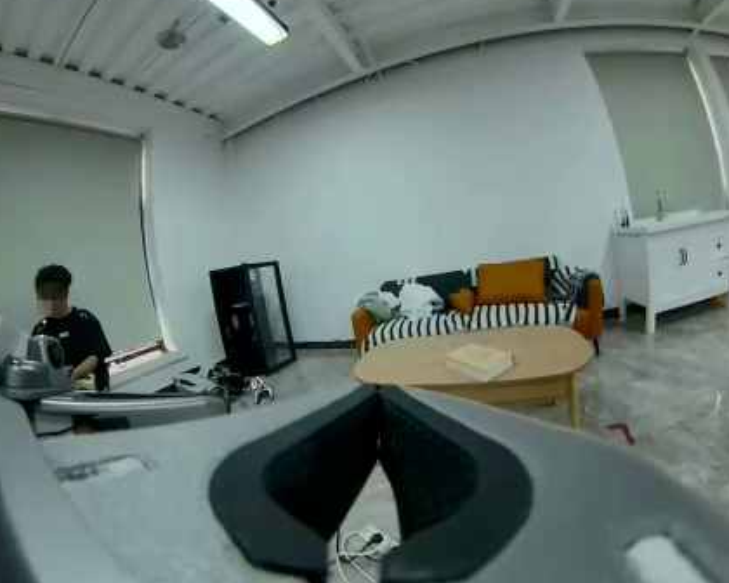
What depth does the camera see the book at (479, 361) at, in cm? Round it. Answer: 89 cm
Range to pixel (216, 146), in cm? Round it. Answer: 266 cm
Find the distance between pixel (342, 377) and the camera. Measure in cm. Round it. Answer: 214 cm
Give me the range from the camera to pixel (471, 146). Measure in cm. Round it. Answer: 193 cm
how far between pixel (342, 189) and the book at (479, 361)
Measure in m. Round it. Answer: 2.08 m
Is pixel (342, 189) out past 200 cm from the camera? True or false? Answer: true
